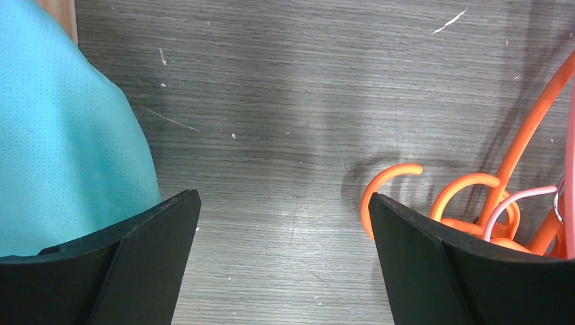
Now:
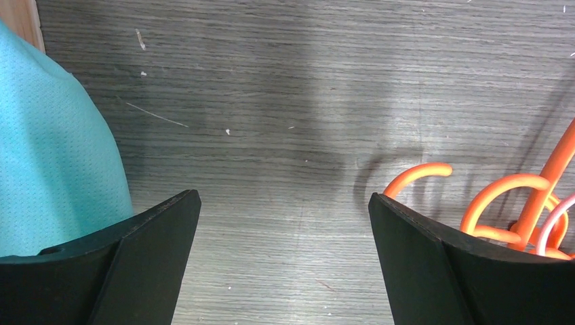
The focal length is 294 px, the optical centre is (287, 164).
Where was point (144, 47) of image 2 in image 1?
[165, 63]
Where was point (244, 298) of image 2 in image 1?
[242, 288]
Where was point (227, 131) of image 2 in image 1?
[233, 135]
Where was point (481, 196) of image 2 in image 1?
[444, 192]
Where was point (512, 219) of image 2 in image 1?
[477, 215]
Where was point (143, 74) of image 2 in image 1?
[163, 85]
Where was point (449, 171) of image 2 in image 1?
[420, 171]
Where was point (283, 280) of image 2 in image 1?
[279, 271]
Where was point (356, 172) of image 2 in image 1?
[343, 172]
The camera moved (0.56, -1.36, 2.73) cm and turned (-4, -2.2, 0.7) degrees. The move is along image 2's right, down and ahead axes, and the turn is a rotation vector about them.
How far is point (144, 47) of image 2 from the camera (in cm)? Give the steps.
Same point in image 1: (165, 63)
Lens distortion: small
With the camera's turn undone = (165, 63) rotated by (4, 2.2, -0.7) degrees = (174, 43)
Shift in x = 174 − 144 = 30 px
Pixels from centre = 174 − 287 = -113 px
Depth = (focal length × move right − pixels from centre × move ahead) ÷ shift = (294 × 0.56 − (-113) × 2.73) ÷ 30 = (164.64 − (-308.49)) ÷ 30 = 473.13 ÷ 30 = 15.8 cm
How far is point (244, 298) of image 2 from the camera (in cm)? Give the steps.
Same point in image 1: (242, 288)
Lens distortion: small
With the camera's turn undone = (242, 288) rotated by (4, 2.2, -0.7) degrees = (256, 264)
Shift in y = 264 − 298 = -34 px
Pixels from centre = 264 − 164 = 100 px
Depth = (focal length × move down − pixels from centre × move ahead) ÷ shift = (294 × (-1.36) − 100 × 2.73) ÷ (-34) = (-399.84 − 273) ÷ (-34) = -672.84 ÷ (-34) = 19.8 cm
